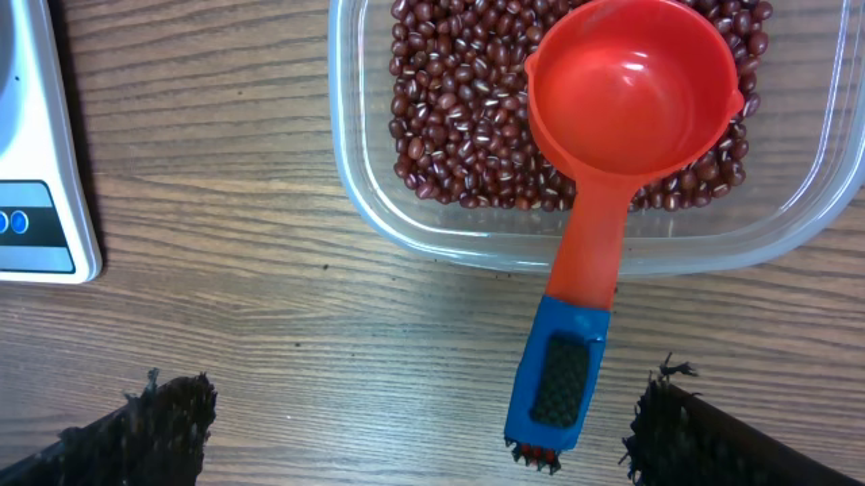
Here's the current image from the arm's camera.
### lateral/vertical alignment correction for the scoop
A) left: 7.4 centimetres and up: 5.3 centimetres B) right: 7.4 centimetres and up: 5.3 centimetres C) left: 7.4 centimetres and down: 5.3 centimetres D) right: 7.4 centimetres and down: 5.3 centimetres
B

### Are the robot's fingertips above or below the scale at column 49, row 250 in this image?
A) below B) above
A

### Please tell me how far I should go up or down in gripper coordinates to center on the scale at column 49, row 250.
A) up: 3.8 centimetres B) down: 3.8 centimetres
B

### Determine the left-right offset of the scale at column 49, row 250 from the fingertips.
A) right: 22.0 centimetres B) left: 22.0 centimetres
B

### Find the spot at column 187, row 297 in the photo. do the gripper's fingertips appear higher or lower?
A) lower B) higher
A

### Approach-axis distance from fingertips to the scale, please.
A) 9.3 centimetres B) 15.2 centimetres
B

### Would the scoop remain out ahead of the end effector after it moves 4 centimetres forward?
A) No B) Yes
B

